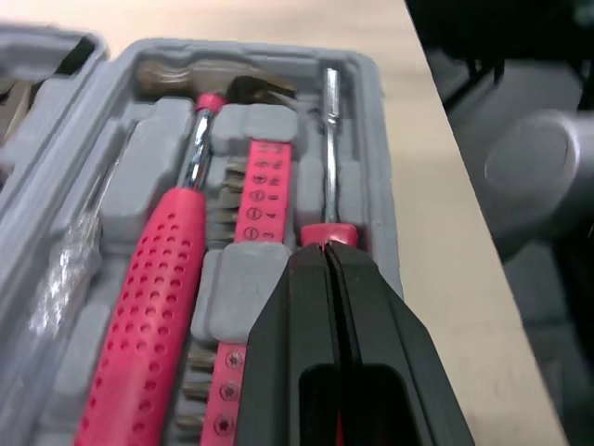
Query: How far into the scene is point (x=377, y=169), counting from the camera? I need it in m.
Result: Roughly 0.132 m
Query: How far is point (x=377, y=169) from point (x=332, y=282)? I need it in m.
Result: Roughly 0.066 m
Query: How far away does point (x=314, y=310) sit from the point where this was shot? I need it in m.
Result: Roughly 0.065 m
